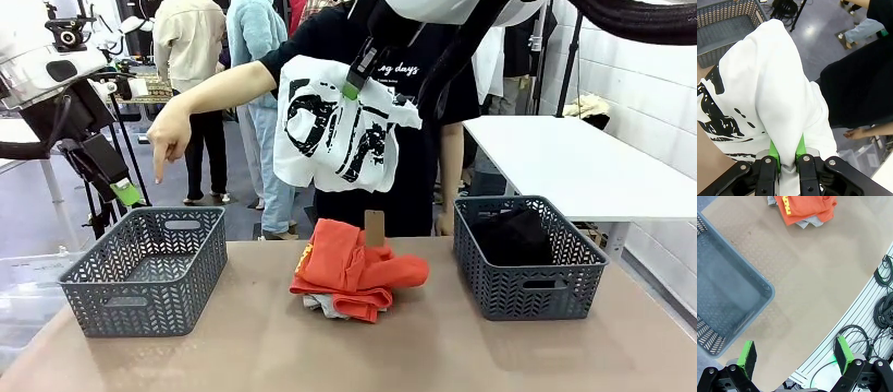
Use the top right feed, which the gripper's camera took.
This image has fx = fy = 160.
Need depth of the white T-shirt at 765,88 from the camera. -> 0.11 meters
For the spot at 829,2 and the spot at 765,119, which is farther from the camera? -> the spot at 829,2
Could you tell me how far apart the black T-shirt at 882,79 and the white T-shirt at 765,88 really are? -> 0.51 meters
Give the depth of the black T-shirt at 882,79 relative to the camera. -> 0.50 meters
